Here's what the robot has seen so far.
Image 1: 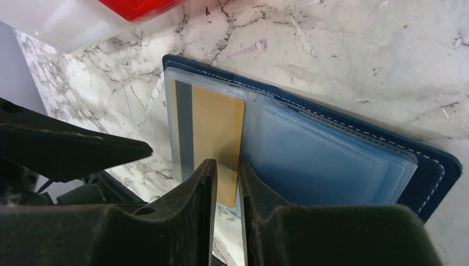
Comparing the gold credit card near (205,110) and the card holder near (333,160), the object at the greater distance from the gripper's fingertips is the card holder.
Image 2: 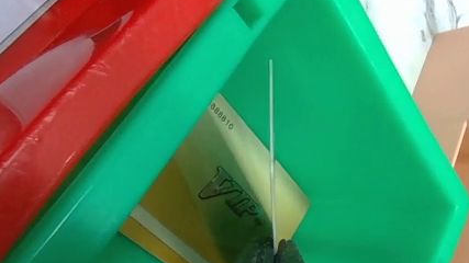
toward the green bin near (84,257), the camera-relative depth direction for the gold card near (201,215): closer
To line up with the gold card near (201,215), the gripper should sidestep left.
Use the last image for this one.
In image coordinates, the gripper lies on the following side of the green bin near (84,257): right.
